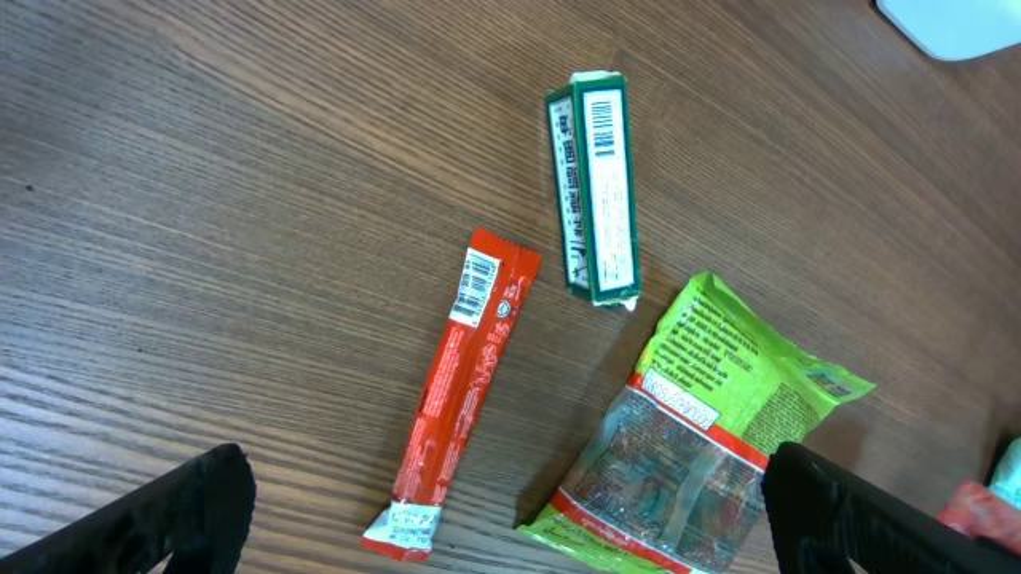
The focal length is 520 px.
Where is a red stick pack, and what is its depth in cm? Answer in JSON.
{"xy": [501, 263], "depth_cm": 23.8}
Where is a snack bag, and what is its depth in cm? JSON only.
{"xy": [654, 509], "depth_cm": 27.1}
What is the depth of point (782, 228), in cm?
30.4
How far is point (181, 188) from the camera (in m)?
0.19
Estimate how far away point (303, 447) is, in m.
0.22
